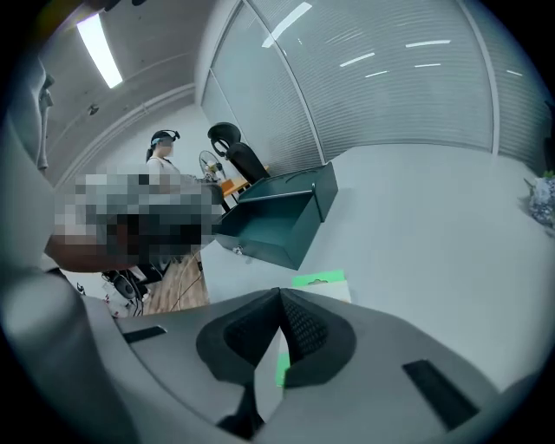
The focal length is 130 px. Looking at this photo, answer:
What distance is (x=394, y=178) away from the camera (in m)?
0.28

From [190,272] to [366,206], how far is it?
2653 mm

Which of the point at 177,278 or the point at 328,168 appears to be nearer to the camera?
the point at 328,168

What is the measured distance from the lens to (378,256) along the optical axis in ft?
0.49

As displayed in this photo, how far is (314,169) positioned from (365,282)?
0.958 ft

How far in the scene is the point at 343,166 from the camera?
1.619 ft

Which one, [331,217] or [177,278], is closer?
[331,217]

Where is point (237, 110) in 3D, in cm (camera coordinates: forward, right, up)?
(140.3, -55.3, 154.1)

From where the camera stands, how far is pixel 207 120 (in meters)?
2.30

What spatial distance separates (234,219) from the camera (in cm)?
37.2

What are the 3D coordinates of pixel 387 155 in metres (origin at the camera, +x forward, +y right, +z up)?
(0.418, 0.458, 0.288)

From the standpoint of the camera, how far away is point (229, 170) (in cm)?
291.6

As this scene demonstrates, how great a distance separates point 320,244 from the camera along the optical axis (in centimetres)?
21.6

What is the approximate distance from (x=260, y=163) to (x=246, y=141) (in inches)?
59.75

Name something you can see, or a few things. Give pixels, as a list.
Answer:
- box (323, 283)

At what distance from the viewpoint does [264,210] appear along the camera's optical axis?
1.144 ft

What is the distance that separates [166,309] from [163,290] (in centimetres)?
62.5

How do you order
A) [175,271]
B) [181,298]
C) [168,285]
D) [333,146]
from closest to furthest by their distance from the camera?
[333,146], [181,298], [168,285], [175,271]
